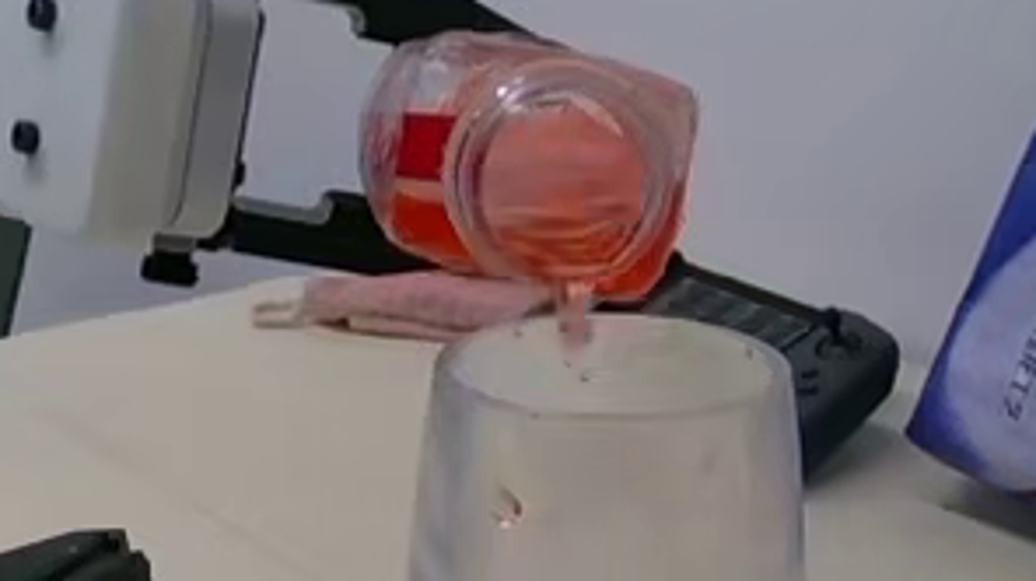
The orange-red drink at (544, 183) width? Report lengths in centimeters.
I'd put it at 4.2 centimeters.
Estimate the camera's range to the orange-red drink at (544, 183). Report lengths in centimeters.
Roughly 23.4 centimeters.
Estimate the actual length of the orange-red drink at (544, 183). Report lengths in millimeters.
My estimate is 61 millimeters.
